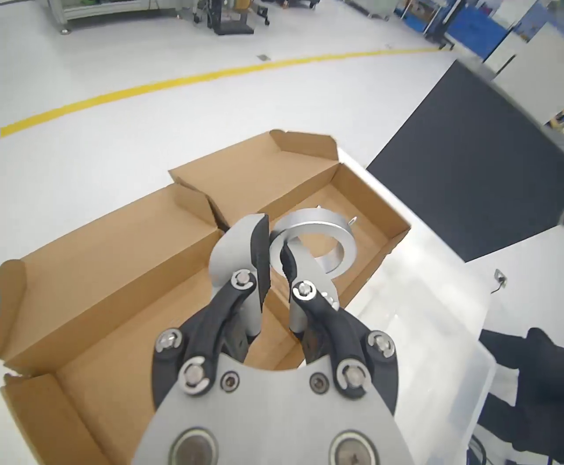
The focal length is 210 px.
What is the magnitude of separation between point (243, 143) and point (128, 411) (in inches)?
23.17

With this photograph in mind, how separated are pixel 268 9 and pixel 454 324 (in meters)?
4.461

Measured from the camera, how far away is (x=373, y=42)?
3562 millimetres

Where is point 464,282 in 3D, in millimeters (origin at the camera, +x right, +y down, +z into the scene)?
(470, 116, 497)

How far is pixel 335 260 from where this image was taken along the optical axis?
140 millimetres

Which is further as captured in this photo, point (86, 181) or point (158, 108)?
point (158, 108)

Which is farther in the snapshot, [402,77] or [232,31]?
[402,77]

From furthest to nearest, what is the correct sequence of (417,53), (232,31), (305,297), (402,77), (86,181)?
1. (417,53)
2. (402,77)
3. (232,31)
4. (86,181)
5. (305,297)

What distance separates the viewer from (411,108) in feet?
8.906

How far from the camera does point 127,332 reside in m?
0.301

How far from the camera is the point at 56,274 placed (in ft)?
1.137

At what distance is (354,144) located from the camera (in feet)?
6.479

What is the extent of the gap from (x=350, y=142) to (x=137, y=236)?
2062 millimetres

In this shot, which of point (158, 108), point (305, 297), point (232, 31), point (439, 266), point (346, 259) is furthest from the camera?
point (232, 31)

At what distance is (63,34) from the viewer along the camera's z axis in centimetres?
160.7

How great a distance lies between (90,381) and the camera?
26.4cm

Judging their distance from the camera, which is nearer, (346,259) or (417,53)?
(346,259)

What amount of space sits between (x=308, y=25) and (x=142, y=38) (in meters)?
2.569

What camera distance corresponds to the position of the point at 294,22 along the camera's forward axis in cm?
297.8

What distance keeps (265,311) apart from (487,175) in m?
1.087

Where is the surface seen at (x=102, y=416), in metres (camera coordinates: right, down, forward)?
(-0.225, 0.237, 0.249)

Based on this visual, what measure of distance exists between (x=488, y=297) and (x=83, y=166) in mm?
1881

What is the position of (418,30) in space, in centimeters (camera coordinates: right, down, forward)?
(344.0, -489.4, 452.4)
